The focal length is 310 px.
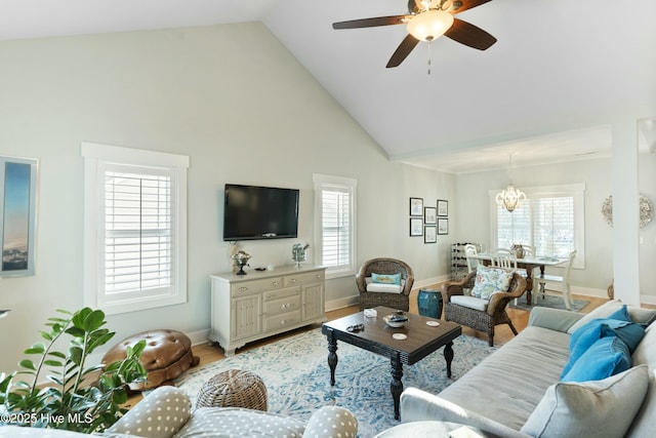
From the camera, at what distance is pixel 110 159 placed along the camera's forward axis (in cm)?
310

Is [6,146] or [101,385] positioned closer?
[101,385]

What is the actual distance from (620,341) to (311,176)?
3.84 metres

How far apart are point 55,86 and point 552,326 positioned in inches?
192

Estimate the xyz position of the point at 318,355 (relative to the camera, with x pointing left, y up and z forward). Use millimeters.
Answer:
(104, -1454, 3340)

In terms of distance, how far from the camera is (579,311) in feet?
15.9

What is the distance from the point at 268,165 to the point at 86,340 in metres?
3.42

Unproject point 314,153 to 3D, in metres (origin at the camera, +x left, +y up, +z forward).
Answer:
(0.21, 1.01, 4.83)

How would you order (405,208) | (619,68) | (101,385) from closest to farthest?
1. (101,385)
2. (619,68)
3. (405,208)

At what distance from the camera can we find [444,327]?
2.75m

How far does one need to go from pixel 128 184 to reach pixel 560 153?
21.9 ft

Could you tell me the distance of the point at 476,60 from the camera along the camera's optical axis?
11.9 ft

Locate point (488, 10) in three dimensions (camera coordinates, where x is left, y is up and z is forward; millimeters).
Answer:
(-1578, 2047, 3080)

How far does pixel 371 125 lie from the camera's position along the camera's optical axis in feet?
17.8

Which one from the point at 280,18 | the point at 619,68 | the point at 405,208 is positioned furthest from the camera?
the point at 405,208

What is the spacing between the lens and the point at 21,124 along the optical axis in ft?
8.77

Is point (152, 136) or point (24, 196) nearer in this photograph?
point (24, 196)

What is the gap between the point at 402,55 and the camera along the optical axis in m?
2.90

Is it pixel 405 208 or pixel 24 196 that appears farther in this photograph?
pixel 405 208

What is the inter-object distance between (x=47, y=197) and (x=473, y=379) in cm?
367

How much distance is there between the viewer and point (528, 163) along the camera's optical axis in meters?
6.48

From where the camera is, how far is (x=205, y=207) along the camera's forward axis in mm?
3738

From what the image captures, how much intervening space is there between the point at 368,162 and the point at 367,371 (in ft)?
12.0
